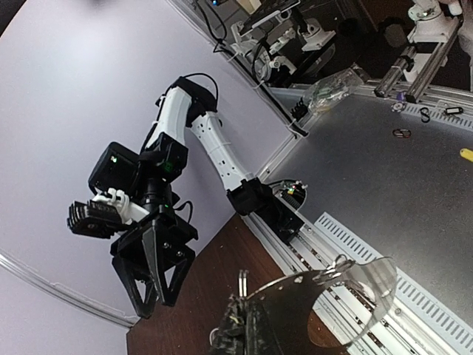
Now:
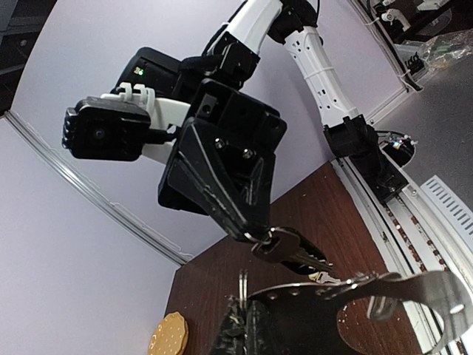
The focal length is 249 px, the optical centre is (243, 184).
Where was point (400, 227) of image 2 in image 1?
[304, 259]
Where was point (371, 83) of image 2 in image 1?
[263, 138]
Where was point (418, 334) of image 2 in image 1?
[337, 335]
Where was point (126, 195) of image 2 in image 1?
[64, 274]
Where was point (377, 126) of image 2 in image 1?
[272, 175]
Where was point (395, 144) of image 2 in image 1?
[289, 190]
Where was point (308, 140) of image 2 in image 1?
[215, 199]
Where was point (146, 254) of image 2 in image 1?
[96, 325]
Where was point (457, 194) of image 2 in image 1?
[344, 224]
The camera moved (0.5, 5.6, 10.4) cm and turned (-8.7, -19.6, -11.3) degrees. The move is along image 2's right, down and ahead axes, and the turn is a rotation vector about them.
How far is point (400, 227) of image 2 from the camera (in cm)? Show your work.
Match in image 1: (304, 259)
Lens distortion: too large to triangulate
Depth by eye ≈ 36.7 cm
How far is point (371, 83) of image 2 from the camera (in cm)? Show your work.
Match in image 1: (263, 138)
Lens distortion: too large to triangulate
Depth by eye ≈ 58.6 cm
